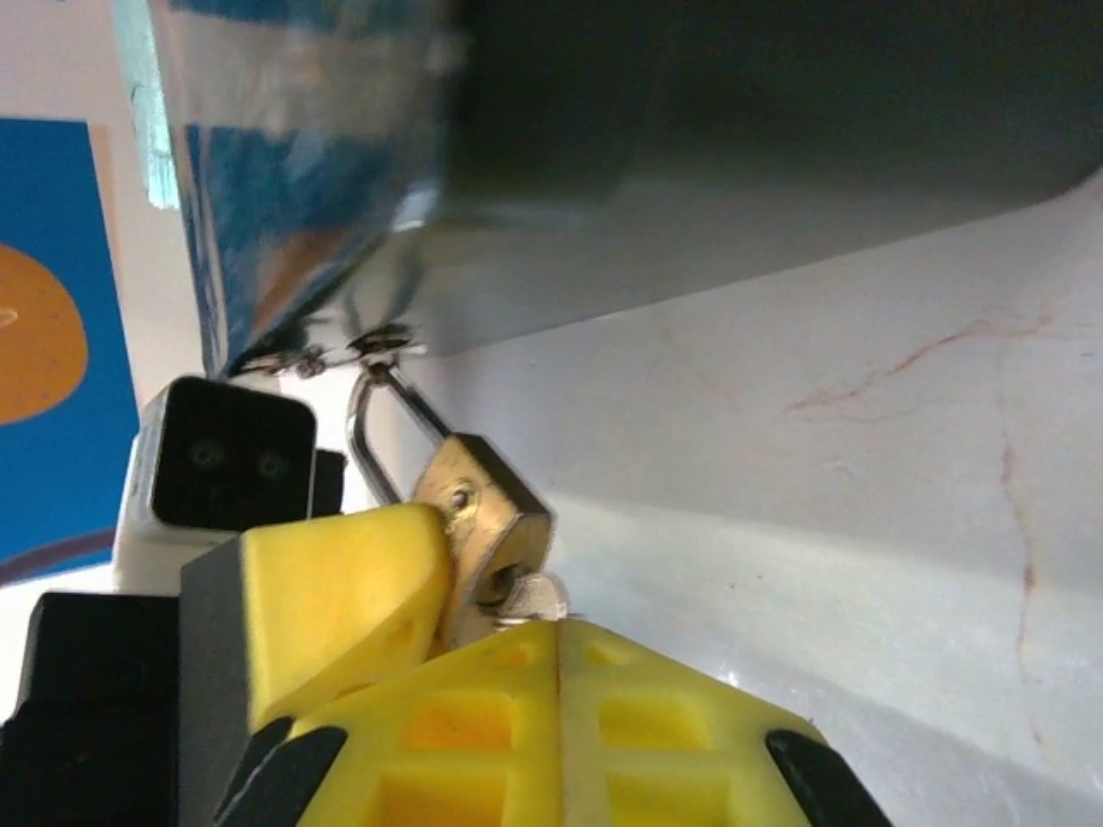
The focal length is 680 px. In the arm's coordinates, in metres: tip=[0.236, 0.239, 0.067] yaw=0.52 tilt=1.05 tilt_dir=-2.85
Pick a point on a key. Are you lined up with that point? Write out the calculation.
Key: pixel (528, 598)
Spot straight below the gripper: (829, 559)
Error right in the picture ≈ -0.014 m
Error up in the picture ≈ 0.001 m
Picture right, in the arm's axes = (cos(yaw), sin(yaw)) = (cos(0.52), sin(0.52)) = (0.868, 0.497)
Picture up, in the arm's axes = (-sin(yaw), cos(yaw)) = (-0.497, 0.868)
Move = error right × picture right + error up × picture up = -0.014 × (0.868, 0.497) + 0.001 × (-0.497, 0.868) = (-0.013, -0.006) m
New position = tip + move = (0.236, 0.239) + (-0.013, -0.006) = (0.223, 0.233) m
Length of the move = √((-0.013)² + (-0.006)²) = 0.014 m
Lined up (within 0.02 m)? 0.014 < 0.02, so yes
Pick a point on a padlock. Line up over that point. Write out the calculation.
Padlock: pixel (486, 505)
Spot straight below the gripper: (829, 559)
Error right in the picture ≈ -0.020 m
Error up in the picture ≈ 0.016 m
Picture right, in the arm's axes = (cos(yaw), sin(yaw)) = (cos(0.52), sin(0.52)) = (0.868, 0.497)
Picture up, in the arm's axes = (-sin(yaw), cos(yaw)) = (-0.497, 0.868)
Move = error right × picture right + error up × picture up = -0.020 × (0.868, 0.497) + 0.016 × (-0.497, 0.868) = (-0.025, 0.004) m
New position = tip + move = (0.236, 0.239) + (-0.025, 0.004) = (0.211, 0.243) m
Length of the move = √((-0.025)² + 0.004²) = 0.025 m
Lined up before the move (within 0.02 m)? 0.025 ≥ 0.02, so no
